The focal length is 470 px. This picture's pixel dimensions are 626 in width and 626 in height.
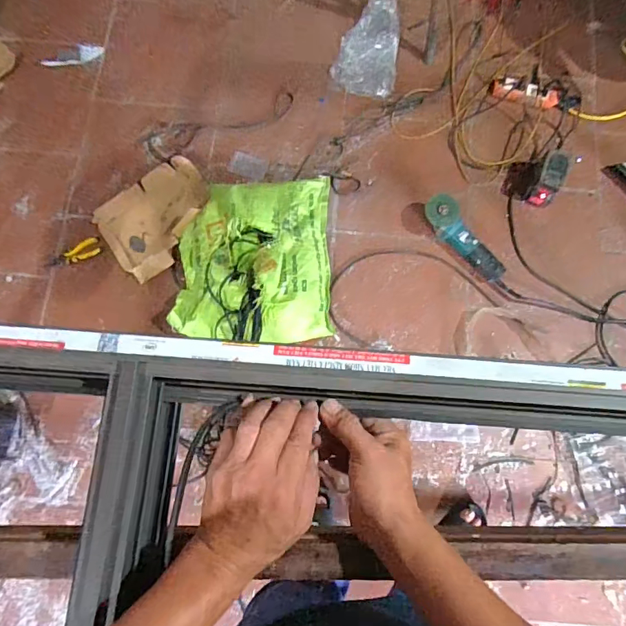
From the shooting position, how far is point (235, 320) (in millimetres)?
1303

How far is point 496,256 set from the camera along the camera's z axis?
53.47 inches

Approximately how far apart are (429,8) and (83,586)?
1.667 metres

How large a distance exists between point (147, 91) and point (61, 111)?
270 mm

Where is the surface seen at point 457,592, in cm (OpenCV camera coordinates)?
(10.8, 20.8, 33.9)

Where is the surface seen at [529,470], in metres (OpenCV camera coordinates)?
(0.575, 0.417, 1.210)

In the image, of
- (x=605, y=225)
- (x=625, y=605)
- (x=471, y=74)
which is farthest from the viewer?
(x=471, y=74)

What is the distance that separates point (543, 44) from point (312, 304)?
3.677 ft

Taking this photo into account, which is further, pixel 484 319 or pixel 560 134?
pixel 560 134

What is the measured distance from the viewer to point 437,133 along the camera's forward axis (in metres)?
1.457

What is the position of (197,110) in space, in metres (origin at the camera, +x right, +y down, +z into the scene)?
(-0.365, -0.641, 1.551)

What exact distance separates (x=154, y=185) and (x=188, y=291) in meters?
0.378

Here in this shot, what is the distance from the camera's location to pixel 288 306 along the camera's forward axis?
1281 millimetres

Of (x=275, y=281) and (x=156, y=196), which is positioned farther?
(x=156, y=196)

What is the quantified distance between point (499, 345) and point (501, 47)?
3.133ft

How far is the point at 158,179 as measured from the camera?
1.454 m

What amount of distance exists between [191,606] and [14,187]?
1511 mm

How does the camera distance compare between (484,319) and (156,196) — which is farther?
(156,196)

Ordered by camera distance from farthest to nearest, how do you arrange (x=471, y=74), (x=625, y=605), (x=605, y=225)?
(x=471, y=74) → (x=605, y=225) → (x=625, y=605)

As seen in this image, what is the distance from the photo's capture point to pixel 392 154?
1.457 metres

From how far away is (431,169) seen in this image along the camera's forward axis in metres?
1.419

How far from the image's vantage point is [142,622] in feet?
1.134

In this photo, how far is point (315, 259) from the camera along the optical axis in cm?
132.3
